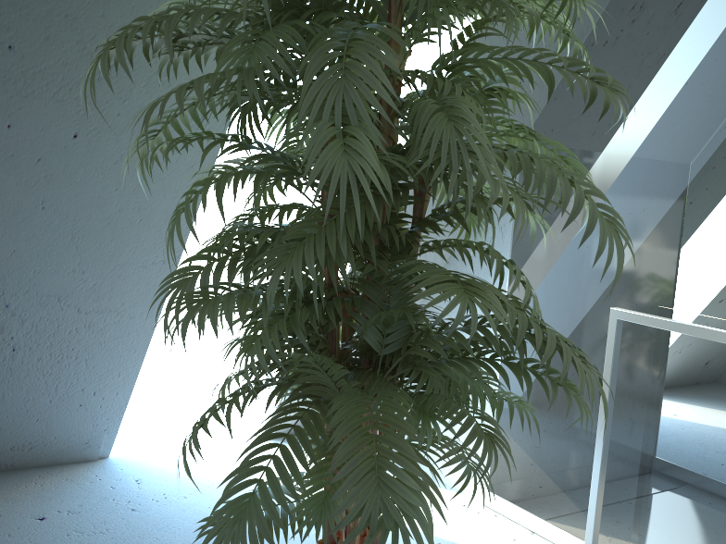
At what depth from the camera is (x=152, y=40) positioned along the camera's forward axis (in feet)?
4.83

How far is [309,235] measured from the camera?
1.39m

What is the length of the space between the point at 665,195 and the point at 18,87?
1795 mm

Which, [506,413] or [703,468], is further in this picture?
[506,413]

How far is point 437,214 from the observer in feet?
5.19

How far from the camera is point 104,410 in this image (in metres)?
3.09

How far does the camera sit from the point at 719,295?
2.26 meters

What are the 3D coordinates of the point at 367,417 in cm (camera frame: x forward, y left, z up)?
(131, -1, -23)

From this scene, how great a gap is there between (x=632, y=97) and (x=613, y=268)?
537mm

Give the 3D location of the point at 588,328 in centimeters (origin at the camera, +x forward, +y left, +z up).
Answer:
(266, -74, -19)

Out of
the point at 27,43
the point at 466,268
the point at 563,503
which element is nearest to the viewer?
the point at 27,43

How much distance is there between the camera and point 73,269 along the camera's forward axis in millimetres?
2532

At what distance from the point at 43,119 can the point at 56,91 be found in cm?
9

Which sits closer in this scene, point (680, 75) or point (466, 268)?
point (680, 75)

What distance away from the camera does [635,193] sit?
251 cm

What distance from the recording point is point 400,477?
3.93 feet

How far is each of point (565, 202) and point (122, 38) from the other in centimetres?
77

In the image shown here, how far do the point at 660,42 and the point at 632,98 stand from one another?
183 millimetres

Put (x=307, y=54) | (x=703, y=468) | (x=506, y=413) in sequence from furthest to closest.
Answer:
(x=506, y=413), (x=703, y=468), (x=307, y=54)

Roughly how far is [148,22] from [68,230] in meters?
1.20

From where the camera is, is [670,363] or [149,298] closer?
[670,363]

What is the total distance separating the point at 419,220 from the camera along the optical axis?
1589mm

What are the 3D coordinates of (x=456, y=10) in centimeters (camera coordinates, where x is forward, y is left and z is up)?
(144, -16, 46)
